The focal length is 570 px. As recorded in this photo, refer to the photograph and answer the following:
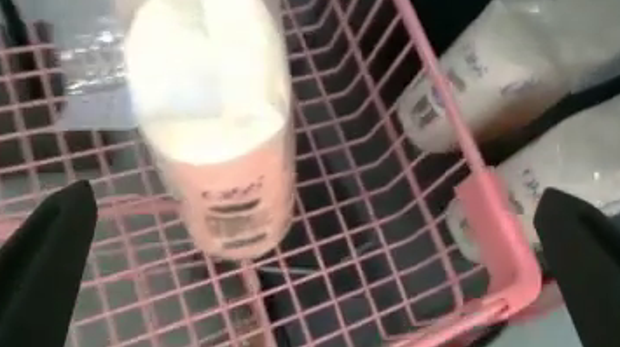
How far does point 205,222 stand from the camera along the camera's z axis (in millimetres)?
294

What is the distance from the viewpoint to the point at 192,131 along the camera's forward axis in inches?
8.65

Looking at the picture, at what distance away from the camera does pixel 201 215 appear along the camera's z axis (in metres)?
0.284

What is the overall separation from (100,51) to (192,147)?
0.187 feet

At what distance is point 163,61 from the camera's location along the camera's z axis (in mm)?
222

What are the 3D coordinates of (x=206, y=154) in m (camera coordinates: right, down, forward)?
(-0.041, -0.007, 0.222)

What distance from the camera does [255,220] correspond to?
1.005ft

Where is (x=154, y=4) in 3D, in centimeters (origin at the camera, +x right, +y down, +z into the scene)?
(-6.3, -6.7, 23.3)

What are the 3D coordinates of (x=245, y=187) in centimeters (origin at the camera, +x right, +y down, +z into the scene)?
(-3.0, 0.7, 25.6)

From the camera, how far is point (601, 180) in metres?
0.417

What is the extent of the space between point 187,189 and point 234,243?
0.091 meters

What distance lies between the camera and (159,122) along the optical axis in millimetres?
218

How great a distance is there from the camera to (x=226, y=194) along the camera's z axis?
0.841 feet

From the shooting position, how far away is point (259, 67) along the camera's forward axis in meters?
0.230
